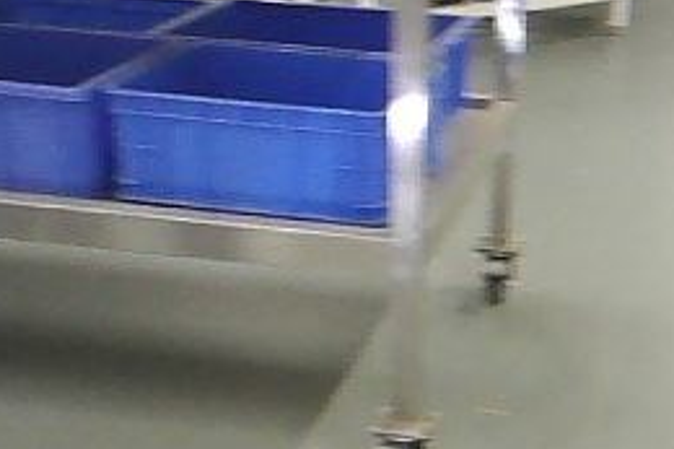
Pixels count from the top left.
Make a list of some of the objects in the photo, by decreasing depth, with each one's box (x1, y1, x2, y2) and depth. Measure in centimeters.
blue plastic bin: [168, 0, 477, 153]; 231.7 cm
blue plastic bin: [109, 44, 389, 226]; 181.6 cm

